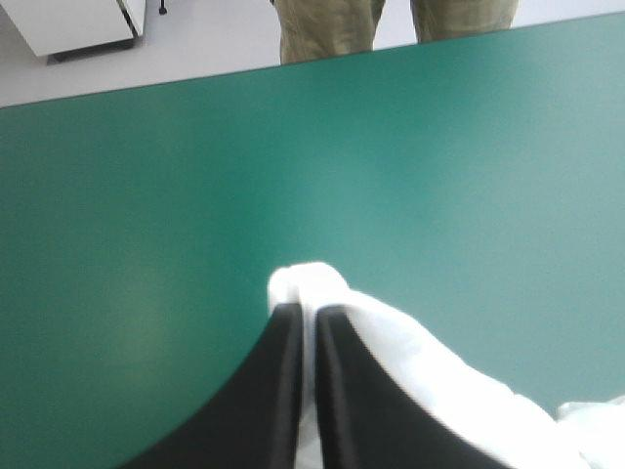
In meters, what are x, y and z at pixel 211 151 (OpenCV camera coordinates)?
(-0.070, -0.043, 0.351)

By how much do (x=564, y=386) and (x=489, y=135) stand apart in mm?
169

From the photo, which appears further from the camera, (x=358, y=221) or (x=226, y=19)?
(x=226, y=19)

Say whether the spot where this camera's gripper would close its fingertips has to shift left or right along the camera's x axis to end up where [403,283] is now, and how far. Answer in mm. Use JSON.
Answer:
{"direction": "right", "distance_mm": 51}

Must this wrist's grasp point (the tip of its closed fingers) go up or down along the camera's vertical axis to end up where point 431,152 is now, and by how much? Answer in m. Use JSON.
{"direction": "up", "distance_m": 0.071}

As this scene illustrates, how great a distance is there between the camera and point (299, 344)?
9.7 centimetres

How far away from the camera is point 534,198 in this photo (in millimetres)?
294

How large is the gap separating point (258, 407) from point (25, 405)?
23.3 cm

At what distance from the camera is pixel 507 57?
14.95 inches

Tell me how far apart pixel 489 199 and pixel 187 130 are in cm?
22.2

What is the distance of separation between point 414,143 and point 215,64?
5.051ft

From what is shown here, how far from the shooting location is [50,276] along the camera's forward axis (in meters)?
0.298

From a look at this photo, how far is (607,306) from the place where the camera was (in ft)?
0.811

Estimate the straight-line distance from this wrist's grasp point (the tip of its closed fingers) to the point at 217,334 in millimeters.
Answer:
154

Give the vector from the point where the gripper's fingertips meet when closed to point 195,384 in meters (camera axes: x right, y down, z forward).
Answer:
(-0.058, 0.056, 0.125)

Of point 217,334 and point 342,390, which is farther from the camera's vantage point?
point 217,334

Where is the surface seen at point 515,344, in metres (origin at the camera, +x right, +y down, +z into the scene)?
(0.102, 0.066, 0.240)

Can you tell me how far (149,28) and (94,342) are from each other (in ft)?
6.282

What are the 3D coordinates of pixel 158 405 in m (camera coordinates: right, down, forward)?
(-0.074, 0.097, 0.241)

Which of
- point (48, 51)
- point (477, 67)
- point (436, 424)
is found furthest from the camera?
point (48, 51)

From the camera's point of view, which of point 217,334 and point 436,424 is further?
point 217,334

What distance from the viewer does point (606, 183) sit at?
29.5cm

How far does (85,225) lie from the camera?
1.054 ft

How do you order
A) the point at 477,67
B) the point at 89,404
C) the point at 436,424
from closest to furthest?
the point at 436,424 < the point at 89,404 < the point at 477,67

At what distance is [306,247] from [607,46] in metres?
0.285

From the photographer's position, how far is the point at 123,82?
1744mm

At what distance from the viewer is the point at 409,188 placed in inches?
12.20
